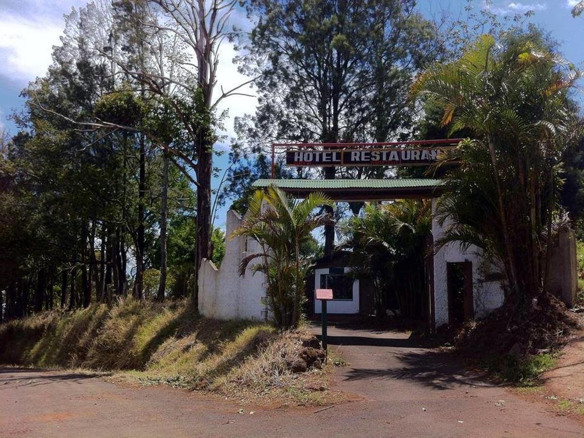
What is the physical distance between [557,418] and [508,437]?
4.07 feet

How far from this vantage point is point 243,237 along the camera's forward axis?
15968 mm

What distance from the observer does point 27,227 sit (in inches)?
1071

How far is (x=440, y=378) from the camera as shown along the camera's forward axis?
10620 millimetres

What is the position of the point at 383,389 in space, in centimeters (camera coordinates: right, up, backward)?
(150, -277, -992)

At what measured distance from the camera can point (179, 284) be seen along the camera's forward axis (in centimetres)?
2500

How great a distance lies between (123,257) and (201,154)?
1330 centimetres

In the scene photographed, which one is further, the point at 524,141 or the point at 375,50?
the point at 375,50

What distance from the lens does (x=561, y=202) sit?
20.6 m

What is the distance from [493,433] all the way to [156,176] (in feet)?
76.5

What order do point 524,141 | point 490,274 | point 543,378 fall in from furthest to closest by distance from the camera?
1. point 490,274
2. point 524,141
3. point 543,378

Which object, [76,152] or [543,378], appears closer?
[543,378]

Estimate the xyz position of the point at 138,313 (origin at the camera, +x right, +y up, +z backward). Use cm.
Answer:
(-499, -307, -1976)

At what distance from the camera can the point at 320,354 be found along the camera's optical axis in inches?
452

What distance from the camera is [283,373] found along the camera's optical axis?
10.6 metres

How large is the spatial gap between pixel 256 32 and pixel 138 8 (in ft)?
41.8

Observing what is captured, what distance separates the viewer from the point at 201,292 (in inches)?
713

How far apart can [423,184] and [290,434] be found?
32.7 ft

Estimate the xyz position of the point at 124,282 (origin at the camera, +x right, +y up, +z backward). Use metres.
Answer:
(-8.05, -3.05, -29.23)

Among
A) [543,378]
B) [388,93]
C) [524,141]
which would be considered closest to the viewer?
[543,378]

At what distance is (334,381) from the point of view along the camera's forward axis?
413 inches

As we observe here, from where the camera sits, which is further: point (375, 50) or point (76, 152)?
point (375, 50)

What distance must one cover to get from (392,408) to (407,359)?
3.98m
